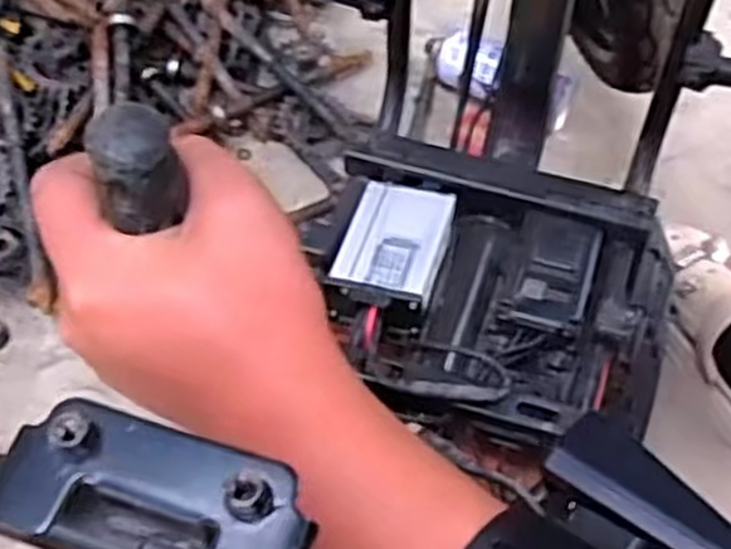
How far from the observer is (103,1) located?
1074mm

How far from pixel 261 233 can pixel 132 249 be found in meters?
0.04

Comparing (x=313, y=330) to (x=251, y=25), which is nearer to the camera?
(x=313, y=330)

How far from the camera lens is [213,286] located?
307 mm

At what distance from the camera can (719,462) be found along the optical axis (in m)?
0.88

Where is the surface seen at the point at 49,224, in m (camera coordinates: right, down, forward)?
(-0.104, -0.016, 0.313)

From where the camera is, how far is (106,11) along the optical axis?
1.05 metres

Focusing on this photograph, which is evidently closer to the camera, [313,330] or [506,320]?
[313,330]

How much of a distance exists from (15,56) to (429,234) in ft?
1.91

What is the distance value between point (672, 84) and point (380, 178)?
21.2 centimetres

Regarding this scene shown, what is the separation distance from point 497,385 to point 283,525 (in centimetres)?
40.9

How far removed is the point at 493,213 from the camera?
70.0 cm

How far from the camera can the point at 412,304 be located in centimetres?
62.9

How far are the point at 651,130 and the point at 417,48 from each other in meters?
0.56

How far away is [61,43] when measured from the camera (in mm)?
1020

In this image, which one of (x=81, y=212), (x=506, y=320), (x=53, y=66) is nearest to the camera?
(x=81, y=212)

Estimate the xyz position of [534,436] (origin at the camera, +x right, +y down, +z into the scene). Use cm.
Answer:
(10.6, 10.2, 58.0)

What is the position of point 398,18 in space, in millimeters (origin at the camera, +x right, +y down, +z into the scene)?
(23, -178, 675)

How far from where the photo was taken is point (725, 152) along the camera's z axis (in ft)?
3.60

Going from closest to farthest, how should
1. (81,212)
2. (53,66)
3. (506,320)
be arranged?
(81,212), (506,320), (53,66)

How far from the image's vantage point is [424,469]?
11.54 inches
